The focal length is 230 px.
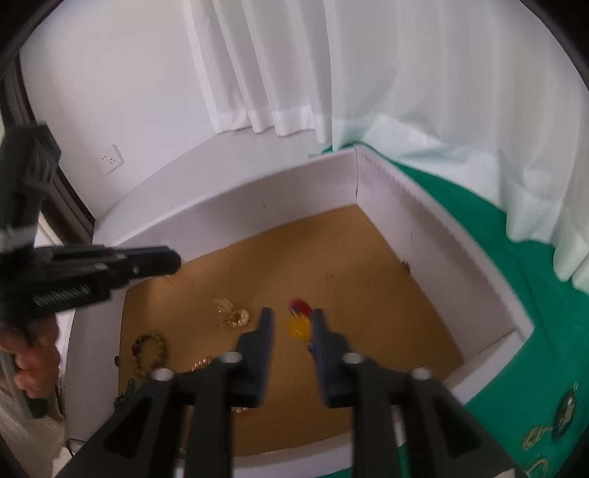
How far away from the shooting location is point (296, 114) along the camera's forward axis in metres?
0.59

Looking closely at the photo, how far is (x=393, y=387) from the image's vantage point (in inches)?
2.42

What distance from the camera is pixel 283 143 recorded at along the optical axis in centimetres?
60.6

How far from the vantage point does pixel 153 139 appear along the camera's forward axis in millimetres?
658

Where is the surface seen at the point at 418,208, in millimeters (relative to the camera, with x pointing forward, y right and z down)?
(209, 134, -46)

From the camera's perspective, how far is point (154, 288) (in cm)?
32.7

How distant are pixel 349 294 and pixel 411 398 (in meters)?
0.21

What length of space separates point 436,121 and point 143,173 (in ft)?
3.04

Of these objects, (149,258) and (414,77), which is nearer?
(149,258)

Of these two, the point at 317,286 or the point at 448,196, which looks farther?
the point at 448,196

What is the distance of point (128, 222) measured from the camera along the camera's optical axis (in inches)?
20.60

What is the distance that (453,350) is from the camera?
0.18 metres

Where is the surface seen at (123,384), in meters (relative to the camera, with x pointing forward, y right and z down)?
(0.221, -0.246, 0.196)

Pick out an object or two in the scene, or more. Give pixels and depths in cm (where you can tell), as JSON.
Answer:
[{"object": "wall socket", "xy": [112, 159], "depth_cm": 57.9}, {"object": "brown bead bracelet", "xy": [148, 349]}, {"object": "green cloth", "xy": [545, 313]}]

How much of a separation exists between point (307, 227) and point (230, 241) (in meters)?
0.12

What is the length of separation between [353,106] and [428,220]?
34.1 cm

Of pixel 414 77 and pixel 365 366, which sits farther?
pixel 414 77

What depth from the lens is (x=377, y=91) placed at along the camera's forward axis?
35.6cm
